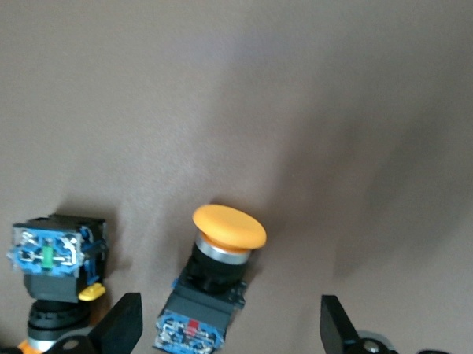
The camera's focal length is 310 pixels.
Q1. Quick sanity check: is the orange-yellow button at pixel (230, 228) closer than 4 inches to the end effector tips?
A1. Yes

